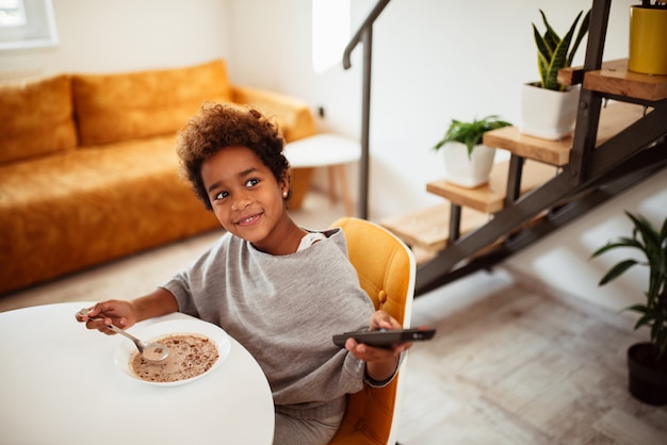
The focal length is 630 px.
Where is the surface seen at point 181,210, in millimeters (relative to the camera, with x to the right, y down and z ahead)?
(-770, -62, 3176)

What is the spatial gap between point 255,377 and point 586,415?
1360 millimetres

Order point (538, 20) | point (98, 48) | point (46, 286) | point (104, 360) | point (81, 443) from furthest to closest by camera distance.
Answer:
point (98, 48) → point (46, 286) → point (538, 20) → point (104, 360) → point (81, 443)

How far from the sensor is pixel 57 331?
1226mm

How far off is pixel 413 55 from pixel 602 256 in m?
1.22

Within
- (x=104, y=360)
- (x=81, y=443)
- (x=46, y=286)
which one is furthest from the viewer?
(x=46, y=286)

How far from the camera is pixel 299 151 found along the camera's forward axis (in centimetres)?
330

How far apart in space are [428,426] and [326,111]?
2.14m

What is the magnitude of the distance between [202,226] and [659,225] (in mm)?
2141

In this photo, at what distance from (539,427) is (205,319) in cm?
117

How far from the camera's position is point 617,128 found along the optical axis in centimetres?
178

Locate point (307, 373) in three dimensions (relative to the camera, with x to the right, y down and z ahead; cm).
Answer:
(-5, 29, 121)

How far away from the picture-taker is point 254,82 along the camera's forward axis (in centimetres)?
413

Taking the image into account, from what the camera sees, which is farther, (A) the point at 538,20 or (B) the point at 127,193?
(B) the point at 127,193

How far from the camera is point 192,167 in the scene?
130 centimetres

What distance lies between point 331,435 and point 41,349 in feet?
1.92

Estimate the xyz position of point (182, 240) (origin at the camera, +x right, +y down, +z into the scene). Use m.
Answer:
(-0.80, 0.09, 3.33)

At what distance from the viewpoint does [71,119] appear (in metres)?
3.38

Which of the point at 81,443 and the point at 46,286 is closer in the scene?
the point at 81,443

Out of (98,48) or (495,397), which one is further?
(98,48)

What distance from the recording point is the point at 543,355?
7.58ft

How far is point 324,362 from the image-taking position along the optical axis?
1193mm

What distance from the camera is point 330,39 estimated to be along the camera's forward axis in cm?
343
